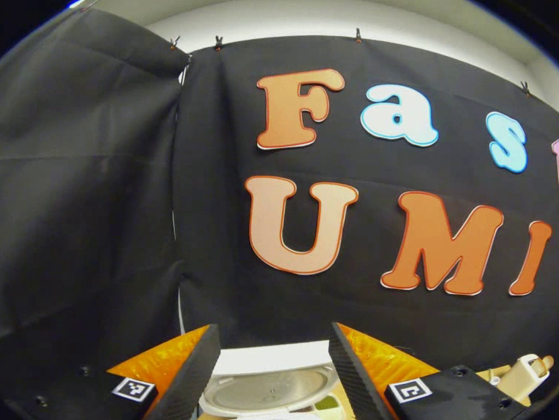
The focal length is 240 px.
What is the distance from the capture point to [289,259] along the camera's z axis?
0.658m

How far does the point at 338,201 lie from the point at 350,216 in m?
0.055

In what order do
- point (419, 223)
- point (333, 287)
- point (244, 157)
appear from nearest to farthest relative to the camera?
1. point (419, 223)
2. point (333, 287)
3. point (244, 157)

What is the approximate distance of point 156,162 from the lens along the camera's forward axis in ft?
2.275

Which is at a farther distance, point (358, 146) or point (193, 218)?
point (193, 218)

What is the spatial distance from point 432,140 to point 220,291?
88.7 centimetres

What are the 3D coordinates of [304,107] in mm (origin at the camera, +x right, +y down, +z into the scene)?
(74, -348, 634)

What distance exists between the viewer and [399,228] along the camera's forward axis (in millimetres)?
559

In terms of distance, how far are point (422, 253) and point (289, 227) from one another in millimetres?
384

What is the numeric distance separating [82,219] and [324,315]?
2.434ft

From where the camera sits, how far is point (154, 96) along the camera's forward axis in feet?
2.142

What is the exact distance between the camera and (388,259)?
1.866ft

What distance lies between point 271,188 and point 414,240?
0.431m

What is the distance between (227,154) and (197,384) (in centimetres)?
75.2

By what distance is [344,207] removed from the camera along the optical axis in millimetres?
603

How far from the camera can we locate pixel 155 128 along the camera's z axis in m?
0.677

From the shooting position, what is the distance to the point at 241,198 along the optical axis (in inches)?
28.77

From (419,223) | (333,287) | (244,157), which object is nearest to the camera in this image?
(419,223)

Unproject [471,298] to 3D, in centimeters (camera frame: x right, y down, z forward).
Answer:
(58.1, 27.9, 48.0)

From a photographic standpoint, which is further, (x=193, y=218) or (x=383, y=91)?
(x=193, y=218)

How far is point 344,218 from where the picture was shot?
605 millimetres

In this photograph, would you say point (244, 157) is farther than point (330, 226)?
Yes

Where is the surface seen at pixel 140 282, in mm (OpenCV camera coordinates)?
(-440, 250, 614)
